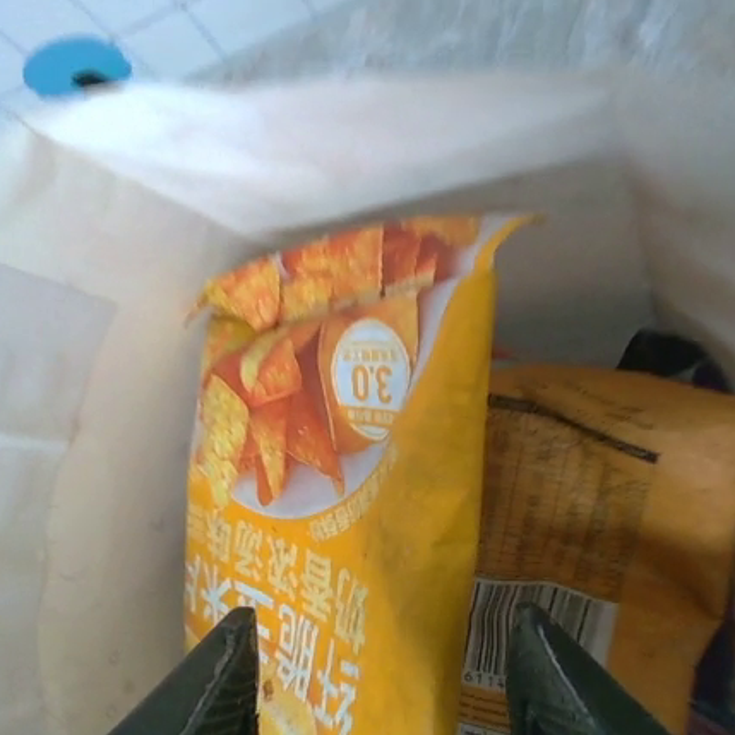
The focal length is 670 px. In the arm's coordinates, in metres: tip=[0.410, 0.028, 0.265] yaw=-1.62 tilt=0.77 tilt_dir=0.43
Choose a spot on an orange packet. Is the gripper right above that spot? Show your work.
Orange packet: pixel (331, 501)
Going straight down, the gripper lands at: (426, 628)
Offset right in the image ≈ -0.022 m
Offset up in the image ≈ 0.021 m
Image right, in the arm's axes = (cos(yaw), sin(yaw)) = (cos(-1.62), sin(-1.62)) = (-0.049, -0.999)
Image up, in the arm's axes = (-sin(yaw), cos(yaw)) = (0.999, -0.049)
Move = offset right * image right + offset up * image up = -0.022 * (-0.049, -0.999) + 0.021 * (0.999, -0.049) = (0.022, 0.021) m
New position = tip + move = (0.410, 0.028) + (0.022, 0.021) = (0.432, 0.049) m
Length of the move = sqrt(0.022^2 + 0.021^2) = 0.030 m
Lined up (within 0.02 m)? 0.030 >= 0.02, so no
